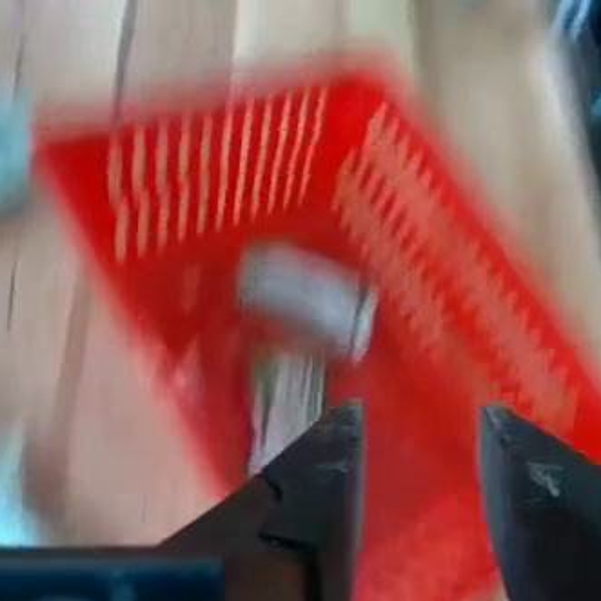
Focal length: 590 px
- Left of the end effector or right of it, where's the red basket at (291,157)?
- Left.
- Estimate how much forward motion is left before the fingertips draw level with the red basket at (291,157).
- 0.108 m.
